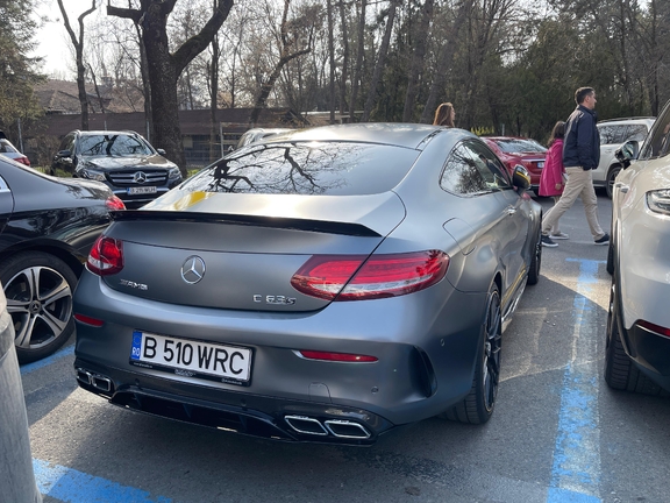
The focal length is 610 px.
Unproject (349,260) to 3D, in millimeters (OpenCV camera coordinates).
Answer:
(55, 33, 2336)

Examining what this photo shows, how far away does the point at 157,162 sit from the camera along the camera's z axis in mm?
11132

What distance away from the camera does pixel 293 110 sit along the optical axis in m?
38.1

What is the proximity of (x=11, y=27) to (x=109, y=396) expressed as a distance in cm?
2642

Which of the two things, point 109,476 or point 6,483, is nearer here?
point 6,483

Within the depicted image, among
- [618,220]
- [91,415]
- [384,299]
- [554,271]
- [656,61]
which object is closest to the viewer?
[384,299]

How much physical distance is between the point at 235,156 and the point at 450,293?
1640 mm

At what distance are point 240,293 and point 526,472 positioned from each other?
152 centimetres

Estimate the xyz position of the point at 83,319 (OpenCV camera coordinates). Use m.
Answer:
(-1.12, 0.30, 2.71)

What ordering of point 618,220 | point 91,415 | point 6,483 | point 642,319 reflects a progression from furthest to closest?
1. point 618,220
2. point 91,415
3. point 642,319
4. point 6,483

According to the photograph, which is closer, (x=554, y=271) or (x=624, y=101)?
(x=554, y=271)

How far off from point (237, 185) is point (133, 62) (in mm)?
41101

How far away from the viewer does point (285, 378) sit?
231 centimetres

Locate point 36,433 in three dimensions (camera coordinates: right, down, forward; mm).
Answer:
(-1521, 928, 3104)

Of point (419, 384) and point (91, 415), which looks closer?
point (419, 384)

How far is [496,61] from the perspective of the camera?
99.1ft

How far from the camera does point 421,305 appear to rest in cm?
237

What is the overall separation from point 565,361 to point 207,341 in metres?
2.66

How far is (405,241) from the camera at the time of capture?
2.44m

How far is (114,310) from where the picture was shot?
259 cm

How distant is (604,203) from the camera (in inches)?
507

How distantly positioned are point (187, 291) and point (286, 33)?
3226 centimetres

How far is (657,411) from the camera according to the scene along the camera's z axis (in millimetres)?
3316
